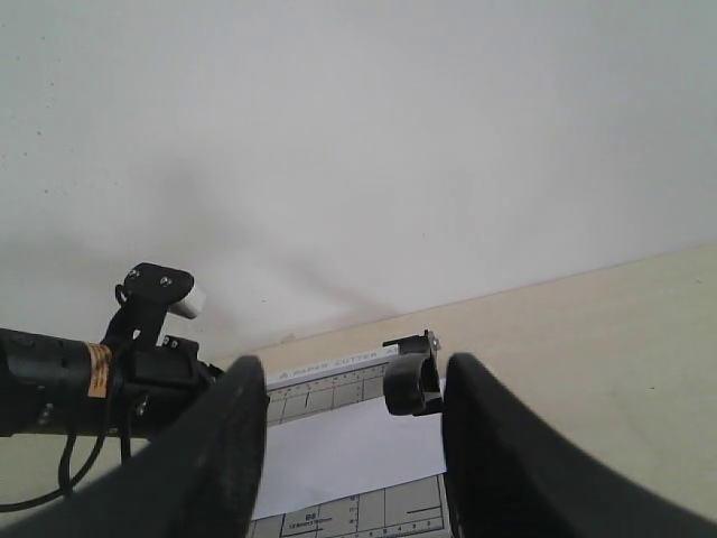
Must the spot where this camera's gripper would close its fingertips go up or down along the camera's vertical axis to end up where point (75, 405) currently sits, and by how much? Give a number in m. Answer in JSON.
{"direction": "down", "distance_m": 0.063}

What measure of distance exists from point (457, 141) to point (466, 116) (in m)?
0.029

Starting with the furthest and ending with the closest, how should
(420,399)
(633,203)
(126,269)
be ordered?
1. (126,269)
2. (633,203)
3. (420,399)

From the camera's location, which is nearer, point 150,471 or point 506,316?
point 150,471

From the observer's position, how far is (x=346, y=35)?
0.560m

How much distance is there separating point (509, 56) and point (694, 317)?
312mm

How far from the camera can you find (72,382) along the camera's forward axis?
32.8 centimetres

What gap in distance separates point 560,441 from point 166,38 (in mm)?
588

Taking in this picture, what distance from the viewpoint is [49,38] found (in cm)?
57.6

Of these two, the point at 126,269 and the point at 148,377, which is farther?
the point at 126,269

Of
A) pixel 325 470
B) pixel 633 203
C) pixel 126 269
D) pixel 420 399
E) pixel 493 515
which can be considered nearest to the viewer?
pixel 493 515

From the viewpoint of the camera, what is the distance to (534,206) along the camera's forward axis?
0.632m

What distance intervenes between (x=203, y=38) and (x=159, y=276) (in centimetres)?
28.3

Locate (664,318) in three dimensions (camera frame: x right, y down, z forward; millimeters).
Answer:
(302, 73, 546)

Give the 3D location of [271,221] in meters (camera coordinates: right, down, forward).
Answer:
(-0.101, -0.027, 0.657)

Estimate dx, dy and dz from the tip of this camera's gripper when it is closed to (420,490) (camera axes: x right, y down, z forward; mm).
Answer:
(47, 145, 280)

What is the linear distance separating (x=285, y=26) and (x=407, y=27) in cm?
12.3

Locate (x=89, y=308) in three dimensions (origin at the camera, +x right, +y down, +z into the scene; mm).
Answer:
(-349, 84, 725)

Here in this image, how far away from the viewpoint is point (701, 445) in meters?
0.403

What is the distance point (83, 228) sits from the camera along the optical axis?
0.674 metres

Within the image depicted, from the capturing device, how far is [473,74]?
570 mm

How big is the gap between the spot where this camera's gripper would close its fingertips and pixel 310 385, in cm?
45.6

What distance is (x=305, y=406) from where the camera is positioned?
1.757 ft

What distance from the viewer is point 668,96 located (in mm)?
572

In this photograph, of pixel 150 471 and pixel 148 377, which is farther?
pixel 148 377

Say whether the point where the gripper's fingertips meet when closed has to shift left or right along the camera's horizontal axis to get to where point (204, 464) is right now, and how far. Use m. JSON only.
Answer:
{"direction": "left", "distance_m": 0.020}

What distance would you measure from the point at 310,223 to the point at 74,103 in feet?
0.943
